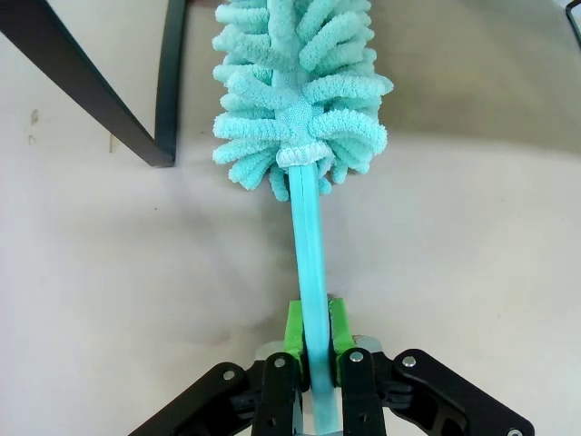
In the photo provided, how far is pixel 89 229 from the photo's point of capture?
0.143m

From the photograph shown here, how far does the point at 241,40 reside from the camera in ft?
0.340

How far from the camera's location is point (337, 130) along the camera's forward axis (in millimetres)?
109

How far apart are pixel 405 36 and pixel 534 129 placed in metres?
0.122

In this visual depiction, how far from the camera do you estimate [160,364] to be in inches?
5.76

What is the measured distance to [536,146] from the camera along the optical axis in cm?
19.7

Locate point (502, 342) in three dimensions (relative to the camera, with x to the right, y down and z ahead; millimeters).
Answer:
(141, 81, 183)

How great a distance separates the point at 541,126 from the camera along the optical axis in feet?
0.654

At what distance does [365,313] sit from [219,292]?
0.076m

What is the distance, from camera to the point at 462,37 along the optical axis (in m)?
0.189

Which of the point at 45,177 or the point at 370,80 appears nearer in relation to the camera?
the point at 370,80

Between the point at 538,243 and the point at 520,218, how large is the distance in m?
0.028

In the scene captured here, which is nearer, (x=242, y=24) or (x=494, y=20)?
(x=242, y=24)

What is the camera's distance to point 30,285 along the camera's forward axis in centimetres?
13.4

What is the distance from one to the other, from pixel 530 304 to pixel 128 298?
25.6 cm

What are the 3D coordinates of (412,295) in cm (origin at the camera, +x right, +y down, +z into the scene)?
(6.5, 4.0, 17.2)

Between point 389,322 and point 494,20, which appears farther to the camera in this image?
point 494,20

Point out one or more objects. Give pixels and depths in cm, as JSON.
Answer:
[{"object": "duster", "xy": [300, 101], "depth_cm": 10.8}]
